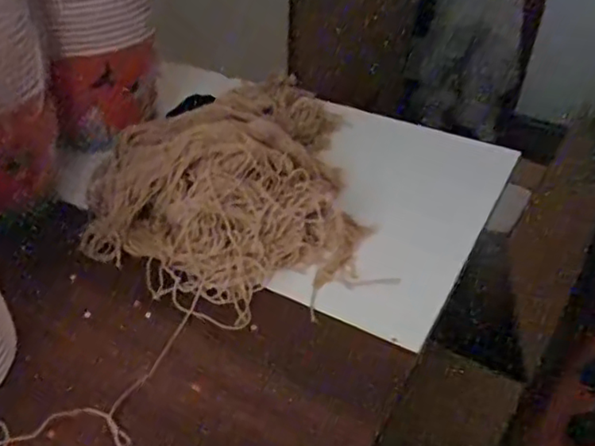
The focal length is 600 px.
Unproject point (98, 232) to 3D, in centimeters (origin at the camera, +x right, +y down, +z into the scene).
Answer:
(-19.9, 0.9, 58.7)

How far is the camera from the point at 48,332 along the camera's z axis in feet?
1.68

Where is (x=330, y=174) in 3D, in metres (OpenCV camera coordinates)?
(0.036, -0.054, 0.673)

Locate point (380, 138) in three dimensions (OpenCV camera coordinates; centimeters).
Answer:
(10.7, -10.9, 78.4)

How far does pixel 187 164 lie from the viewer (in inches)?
21.94

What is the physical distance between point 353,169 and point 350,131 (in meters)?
0.06

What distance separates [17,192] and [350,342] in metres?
0.36

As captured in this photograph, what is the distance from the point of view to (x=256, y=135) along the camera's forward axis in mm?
593

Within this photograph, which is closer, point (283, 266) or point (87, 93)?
point (283, 266)

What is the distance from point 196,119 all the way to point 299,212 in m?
0.15

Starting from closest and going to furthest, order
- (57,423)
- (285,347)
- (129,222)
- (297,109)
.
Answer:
(57,423) → (285,347) → (129,222) → (297,109)

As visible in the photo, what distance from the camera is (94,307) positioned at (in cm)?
52.3

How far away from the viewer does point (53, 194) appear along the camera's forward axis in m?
0.61

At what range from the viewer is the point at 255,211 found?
546 millimetres

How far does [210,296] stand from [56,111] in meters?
0.26

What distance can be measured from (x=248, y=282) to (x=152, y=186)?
131mm

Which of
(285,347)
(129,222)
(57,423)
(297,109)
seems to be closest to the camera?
(57,423)

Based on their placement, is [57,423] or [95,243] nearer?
[57,423]

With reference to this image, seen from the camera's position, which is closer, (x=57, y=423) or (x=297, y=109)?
(x=57, y=423)

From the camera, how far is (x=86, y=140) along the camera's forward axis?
2.083 feet

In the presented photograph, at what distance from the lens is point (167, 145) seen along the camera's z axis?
1.892 feet

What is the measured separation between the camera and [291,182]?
59.5 centimetres

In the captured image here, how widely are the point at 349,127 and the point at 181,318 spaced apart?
0.36m
